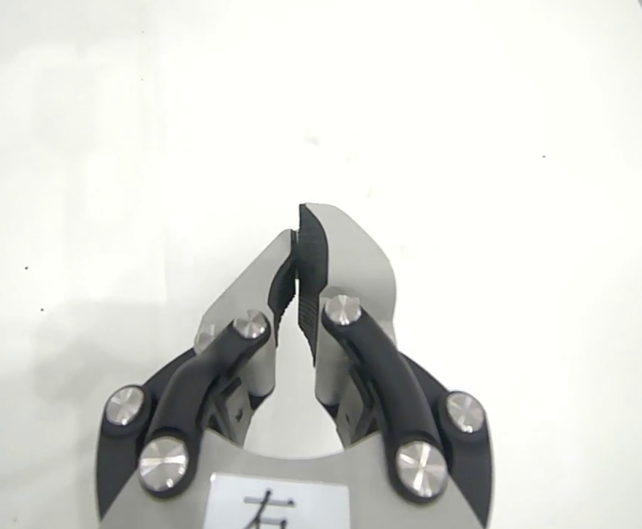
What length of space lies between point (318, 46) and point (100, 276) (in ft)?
0.561

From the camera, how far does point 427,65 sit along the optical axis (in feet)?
0.696

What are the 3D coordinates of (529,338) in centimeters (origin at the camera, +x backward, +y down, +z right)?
(-20.4, 3.9, 11.4)

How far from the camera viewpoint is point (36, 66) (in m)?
0.145

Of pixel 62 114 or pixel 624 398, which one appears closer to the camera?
pixel 62 114

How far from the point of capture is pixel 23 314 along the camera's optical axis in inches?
5.19

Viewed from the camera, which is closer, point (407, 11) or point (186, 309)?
point (186, 309)

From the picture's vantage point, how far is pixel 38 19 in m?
0.147

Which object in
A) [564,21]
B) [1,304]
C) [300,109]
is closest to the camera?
[1,304]

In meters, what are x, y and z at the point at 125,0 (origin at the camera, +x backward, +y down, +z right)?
(-0.161, -0.145, -0.105)

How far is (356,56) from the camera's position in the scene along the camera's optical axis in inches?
7.77

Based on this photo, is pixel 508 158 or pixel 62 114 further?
pixel 508 158

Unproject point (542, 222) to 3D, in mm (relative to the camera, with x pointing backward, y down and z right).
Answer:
(-220, -26, 134)

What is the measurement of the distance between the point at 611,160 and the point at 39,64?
36.1cm

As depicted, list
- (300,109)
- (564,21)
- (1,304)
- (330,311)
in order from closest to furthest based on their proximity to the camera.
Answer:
(330,311), (1,304), (300,109), (564,21)

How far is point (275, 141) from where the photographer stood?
0.175m

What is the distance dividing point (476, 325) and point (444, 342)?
2.2 centimetres

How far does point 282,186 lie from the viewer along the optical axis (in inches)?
6.78

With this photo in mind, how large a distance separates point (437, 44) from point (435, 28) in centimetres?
1.3

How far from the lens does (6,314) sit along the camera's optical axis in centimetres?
13.0

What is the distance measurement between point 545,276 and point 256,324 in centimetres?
19.8

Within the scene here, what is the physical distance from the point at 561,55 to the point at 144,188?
0.303 m

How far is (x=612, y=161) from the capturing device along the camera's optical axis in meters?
0.250
